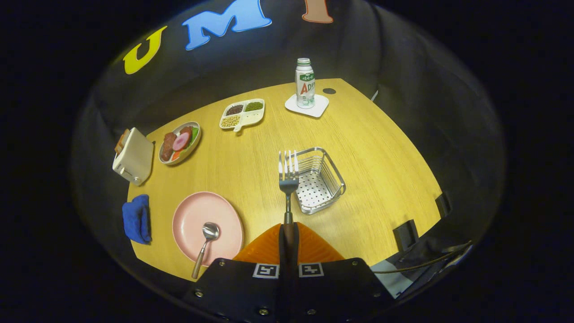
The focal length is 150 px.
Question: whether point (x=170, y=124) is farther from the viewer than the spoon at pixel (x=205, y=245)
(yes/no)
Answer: yes

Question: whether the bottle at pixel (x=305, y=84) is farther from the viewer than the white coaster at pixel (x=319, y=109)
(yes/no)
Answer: no

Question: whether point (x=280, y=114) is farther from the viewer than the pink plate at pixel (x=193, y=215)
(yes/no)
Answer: yes

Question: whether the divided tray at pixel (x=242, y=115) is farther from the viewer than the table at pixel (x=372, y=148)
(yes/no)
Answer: yes

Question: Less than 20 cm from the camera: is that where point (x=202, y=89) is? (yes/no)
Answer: no

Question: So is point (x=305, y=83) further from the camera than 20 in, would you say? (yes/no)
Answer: no

